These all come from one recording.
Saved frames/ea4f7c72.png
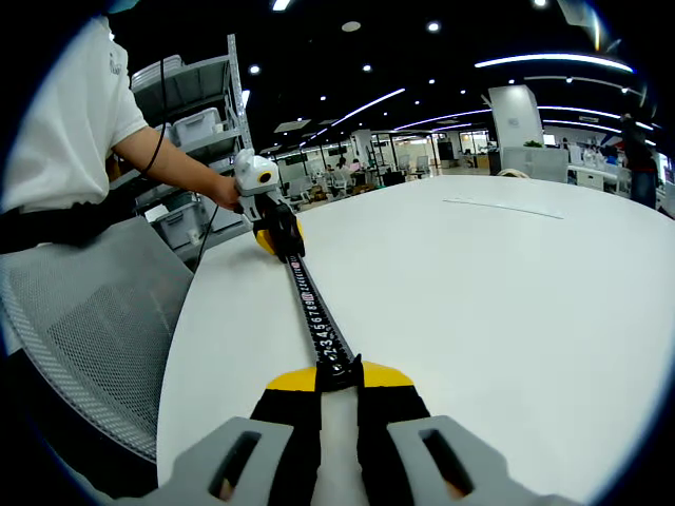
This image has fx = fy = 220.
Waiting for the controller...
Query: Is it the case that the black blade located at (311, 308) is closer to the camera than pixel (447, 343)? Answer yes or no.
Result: no
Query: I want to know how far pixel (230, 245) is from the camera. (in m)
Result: The depth is 0.59 m.
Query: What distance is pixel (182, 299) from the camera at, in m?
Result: It's 0.33 m away.
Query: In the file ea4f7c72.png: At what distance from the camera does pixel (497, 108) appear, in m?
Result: I'd estimate 3.19 m.
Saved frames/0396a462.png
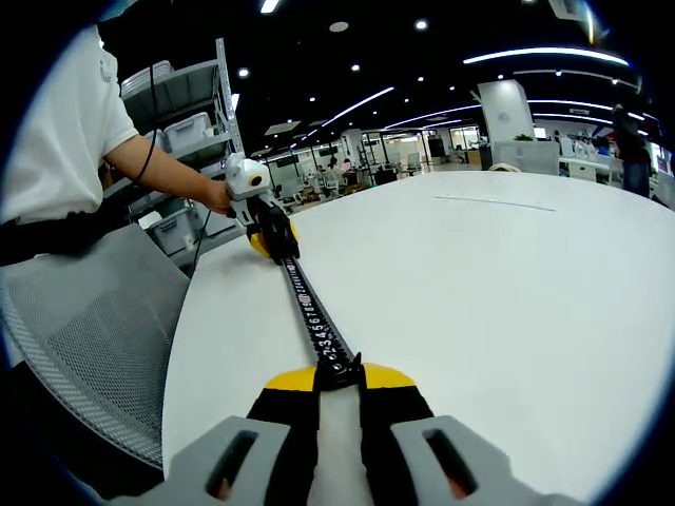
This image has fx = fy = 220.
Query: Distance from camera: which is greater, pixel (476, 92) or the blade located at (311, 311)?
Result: That's pixel (476, 92).
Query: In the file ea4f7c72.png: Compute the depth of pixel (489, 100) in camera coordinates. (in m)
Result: Close to 3.35 m.
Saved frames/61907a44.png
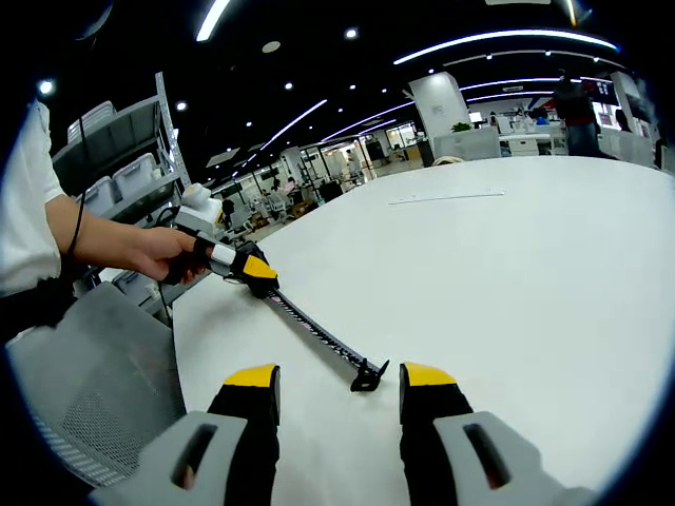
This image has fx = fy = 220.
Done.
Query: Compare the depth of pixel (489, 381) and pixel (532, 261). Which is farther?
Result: That's pixel (532, 261).
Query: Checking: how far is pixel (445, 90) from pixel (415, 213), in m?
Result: My estimate is 5.43 m.
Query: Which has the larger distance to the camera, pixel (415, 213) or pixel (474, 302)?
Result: Pixel (415, 213) is further.
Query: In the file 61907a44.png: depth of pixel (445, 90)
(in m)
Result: It's roughly 3.57 m from the lens.
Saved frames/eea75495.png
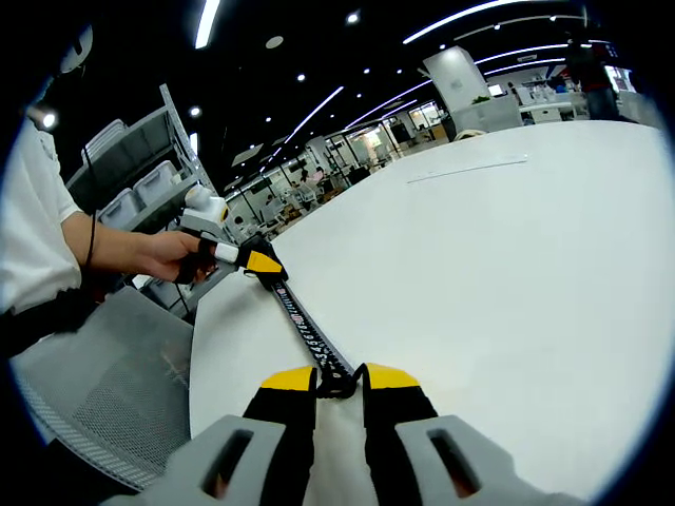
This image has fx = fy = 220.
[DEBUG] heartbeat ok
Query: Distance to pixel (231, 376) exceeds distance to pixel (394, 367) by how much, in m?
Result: 0.07 m farther.
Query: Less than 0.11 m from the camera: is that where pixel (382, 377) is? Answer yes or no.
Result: yes
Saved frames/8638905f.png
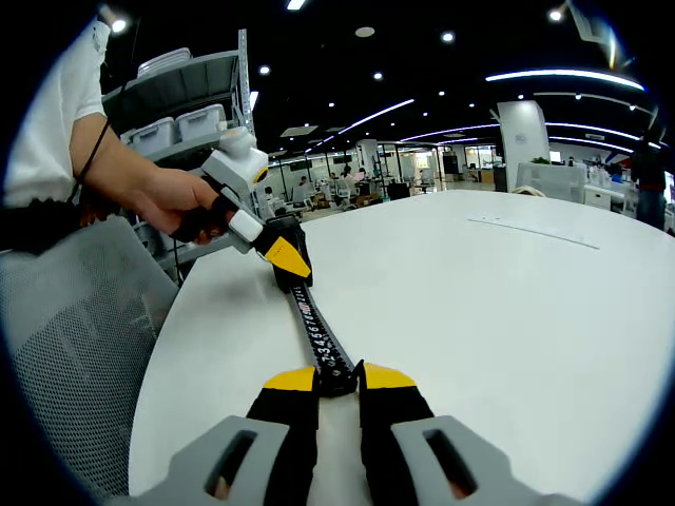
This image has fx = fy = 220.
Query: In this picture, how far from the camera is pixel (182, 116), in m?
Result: The camera is 0.83 m from pixel (182, 116).
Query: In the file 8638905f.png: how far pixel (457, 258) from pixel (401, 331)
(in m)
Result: Close to 0.16 m.
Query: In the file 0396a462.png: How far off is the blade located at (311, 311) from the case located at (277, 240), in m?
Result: About 0.18 m, straight-line.
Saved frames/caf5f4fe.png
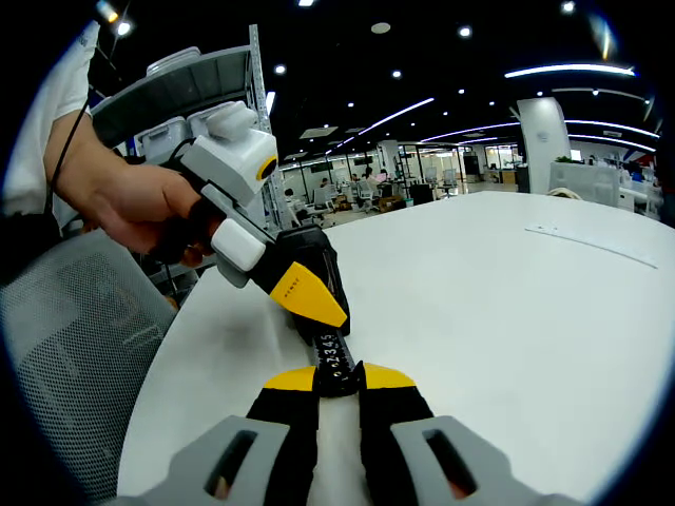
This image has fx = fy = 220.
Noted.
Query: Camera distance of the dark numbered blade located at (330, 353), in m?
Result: 0.14 m.
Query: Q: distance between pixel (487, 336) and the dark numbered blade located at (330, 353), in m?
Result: Somewhere around 0.11 m.
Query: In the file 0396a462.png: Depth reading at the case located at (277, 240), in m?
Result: It's about 0.33 m away.
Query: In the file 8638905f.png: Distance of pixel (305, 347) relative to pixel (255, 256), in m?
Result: Looks like 0.32 m.
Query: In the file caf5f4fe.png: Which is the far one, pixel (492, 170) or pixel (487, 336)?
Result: Farther: pixel (492, 170)
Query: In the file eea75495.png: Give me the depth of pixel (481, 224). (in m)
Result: That's 0.20 m.
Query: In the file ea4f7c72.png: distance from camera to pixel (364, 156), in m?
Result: Estimated at 5.33 m.
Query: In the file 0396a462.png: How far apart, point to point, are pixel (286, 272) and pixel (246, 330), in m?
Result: ~0.12 m
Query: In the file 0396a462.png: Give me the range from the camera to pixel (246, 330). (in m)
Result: It's 0.20 m away.
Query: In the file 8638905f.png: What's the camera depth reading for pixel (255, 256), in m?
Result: I'd say 0.44 m.
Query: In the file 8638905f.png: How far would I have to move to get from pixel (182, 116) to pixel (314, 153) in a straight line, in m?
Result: About 4.89 m, straight-line.
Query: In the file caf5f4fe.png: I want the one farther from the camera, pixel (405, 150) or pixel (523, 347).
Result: Probably pixel (405, 150).
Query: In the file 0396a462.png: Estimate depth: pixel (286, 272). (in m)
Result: Somewhere near 0.31 m.
